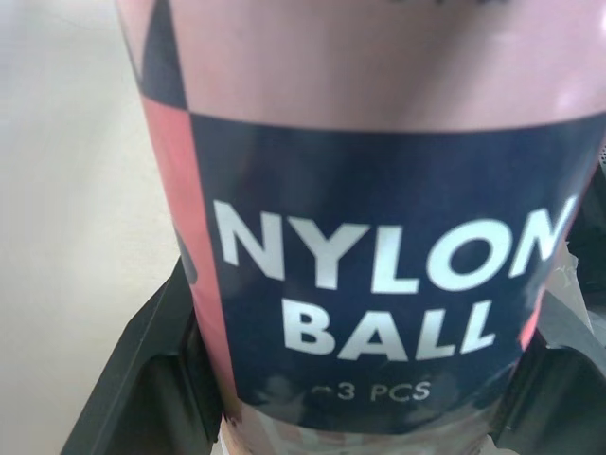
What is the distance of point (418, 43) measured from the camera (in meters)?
0.04

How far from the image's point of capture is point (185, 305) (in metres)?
0.06

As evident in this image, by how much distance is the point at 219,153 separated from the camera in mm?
46

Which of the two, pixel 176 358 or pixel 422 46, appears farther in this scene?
pixel 176 358

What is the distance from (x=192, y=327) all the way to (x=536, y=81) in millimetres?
57

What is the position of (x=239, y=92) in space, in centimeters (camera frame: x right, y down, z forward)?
(-0.7, -1.5, 4.1)

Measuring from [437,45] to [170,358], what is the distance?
5.5cm

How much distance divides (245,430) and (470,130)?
0.195 ft

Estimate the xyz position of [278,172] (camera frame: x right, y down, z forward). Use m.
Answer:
(-0.003, -0.006, 0.044)

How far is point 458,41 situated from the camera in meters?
0.04

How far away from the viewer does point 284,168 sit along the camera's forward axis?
1.70 inches

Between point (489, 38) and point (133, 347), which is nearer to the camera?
point (489, 38)

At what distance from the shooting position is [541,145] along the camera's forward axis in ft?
0.14

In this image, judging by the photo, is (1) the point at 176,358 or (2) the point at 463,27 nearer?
(2) the point at 463,27

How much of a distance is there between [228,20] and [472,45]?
25mm

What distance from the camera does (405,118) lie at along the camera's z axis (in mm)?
39

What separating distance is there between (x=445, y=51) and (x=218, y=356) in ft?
0.17

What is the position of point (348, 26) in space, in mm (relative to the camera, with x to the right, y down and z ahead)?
(4, -19, 35)

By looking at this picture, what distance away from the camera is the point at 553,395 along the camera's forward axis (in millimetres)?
59

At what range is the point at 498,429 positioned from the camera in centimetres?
6.6

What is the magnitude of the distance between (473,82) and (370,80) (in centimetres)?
1.0
